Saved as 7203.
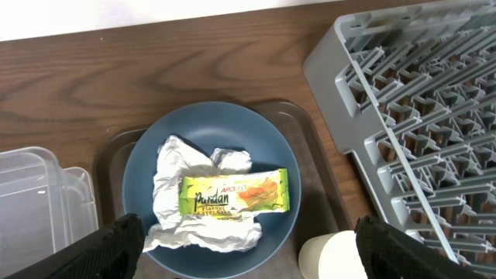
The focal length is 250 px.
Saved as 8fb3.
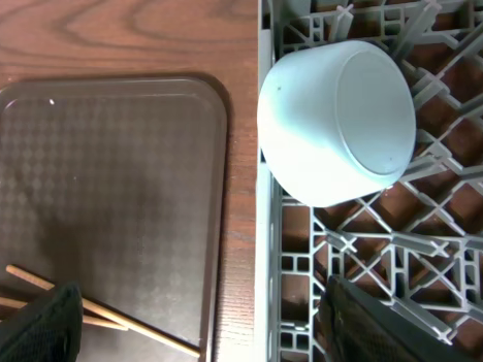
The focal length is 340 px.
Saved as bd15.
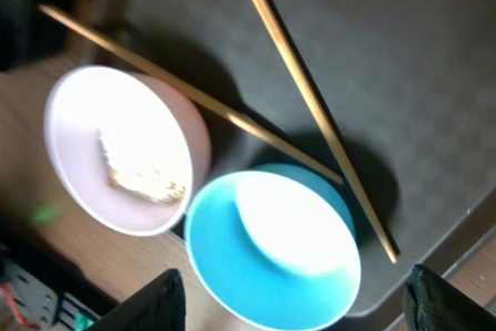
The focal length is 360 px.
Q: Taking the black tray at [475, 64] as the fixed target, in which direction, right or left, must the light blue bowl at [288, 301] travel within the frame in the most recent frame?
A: Right
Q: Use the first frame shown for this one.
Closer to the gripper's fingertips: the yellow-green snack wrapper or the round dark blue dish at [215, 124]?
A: The yellow-green snack wrapper
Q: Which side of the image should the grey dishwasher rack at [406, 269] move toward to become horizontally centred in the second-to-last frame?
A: Left
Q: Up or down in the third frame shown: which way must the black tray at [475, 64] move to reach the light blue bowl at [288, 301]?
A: Down
